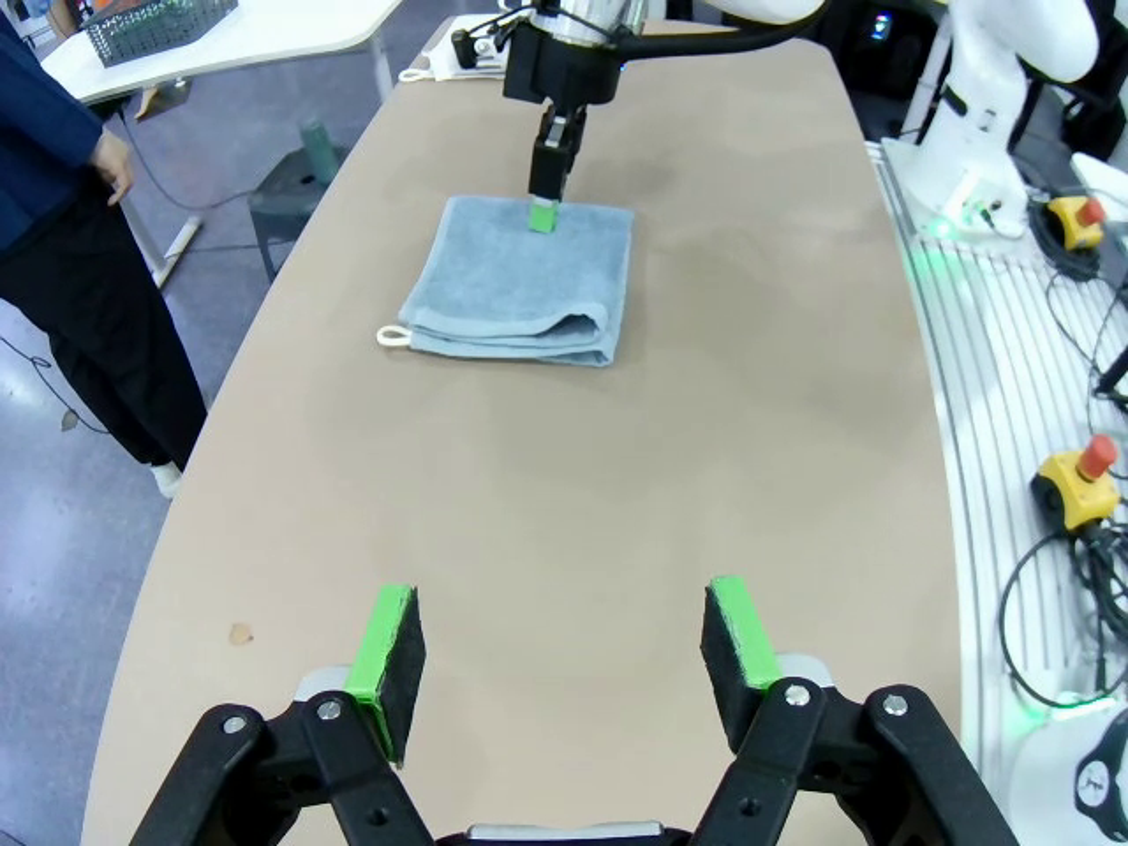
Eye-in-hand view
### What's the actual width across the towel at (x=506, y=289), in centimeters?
Probably around 18.0 cm.

